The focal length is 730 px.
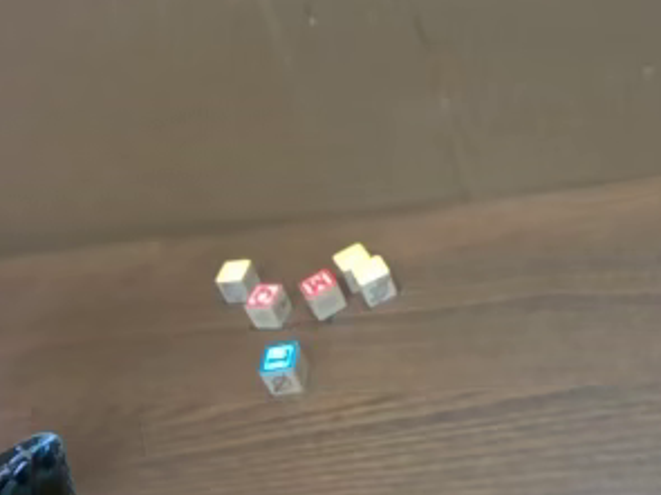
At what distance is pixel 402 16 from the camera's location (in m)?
0.646

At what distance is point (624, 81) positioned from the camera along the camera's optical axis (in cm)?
62.8

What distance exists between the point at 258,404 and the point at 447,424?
0.567ft

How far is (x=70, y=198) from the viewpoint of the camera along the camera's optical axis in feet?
3.060

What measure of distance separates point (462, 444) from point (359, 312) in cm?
18.6

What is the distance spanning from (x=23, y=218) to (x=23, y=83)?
0.712ft

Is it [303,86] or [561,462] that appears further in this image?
[303,86]

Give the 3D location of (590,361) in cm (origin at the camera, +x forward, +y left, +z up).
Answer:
(54.6, -20.1, -8.9)

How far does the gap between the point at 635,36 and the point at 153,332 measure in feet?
1.792

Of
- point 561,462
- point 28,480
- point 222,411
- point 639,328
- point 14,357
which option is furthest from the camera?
point 14,357

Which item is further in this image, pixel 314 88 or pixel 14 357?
pixel 14 357

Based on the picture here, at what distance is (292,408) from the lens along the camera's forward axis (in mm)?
621

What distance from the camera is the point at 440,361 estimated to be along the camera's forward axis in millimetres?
601

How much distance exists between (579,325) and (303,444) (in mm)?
240

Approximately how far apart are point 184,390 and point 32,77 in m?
0.390

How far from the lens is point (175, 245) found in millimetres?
894

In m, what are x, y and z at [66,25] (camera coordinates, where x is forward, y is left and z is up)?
(0.760, 0.264, 0.225)

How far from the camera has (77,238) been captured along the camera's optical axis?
3.221 ft

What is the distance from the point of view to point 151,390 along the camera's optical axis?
0.704 meters

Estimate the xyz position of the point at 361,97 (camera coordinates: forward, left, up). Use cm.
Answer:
(71.4, -3.3, 14.8)

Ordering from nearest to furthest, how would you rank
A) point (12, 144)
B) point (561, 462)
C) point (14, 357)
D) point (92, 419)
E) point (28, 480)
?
point (28, 480)
point (561, 462)
point (92, 419)
point (14, 357)
point (12, 144)

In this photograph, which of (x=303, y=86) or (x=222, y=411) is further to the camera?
(x=303, y=86)

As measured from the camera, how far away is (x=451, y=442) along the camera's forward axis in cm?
53.8
